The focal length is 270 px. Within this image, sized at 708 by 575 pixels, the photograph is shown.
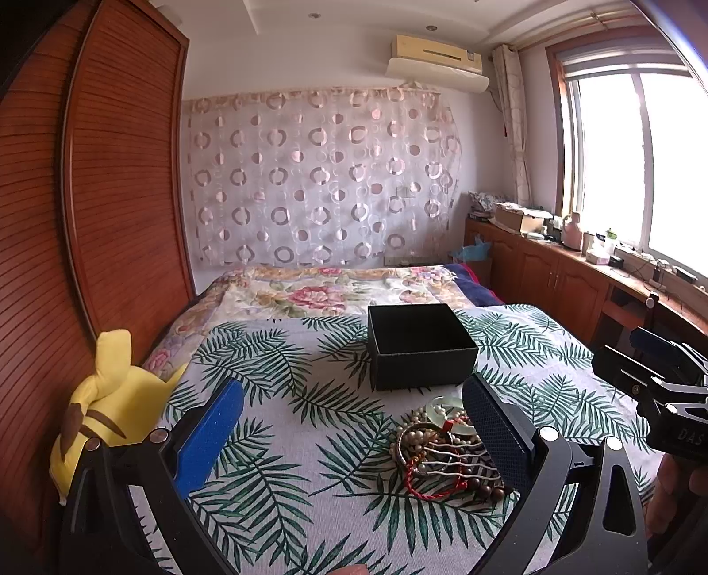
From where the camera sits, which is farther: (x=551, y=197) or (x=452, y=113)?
(x=452, y=113)

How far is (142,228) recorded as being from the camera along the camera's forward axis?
79.5 centimetres

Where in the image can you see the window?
[637, 164]

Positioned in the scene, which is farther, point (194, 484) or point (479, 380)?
point (479, 380)

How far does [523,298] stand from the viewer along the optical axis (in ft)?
5.140

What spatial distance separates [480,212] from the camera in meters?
2.063

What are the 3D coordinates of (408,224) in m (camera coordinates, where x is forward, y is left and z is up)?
(2.185, -0.458, 0.638)

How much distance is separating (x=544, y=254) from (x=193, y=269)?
2.678 m

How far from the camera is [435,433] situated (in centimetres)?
23.8

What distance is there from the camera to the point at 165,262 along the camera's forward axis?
98.8cm

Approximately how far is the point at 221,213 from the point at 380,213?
130.9cm

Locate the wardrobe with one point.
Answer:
(89, 212)

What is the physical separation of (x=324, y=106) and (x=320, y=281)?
143.9cm

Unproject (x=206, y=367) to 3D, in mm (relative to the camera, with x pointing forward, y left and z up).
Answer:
(355, 219, -99)

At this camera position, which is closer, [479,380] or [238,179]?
[479,380]

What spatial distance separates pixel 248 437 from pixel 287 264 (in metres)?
2.060

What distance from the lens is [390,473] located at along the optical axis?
21.8 centimetres

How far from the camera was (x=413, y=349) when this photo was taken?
15.64 inches

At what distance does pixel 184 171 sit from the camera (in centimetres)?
174.3
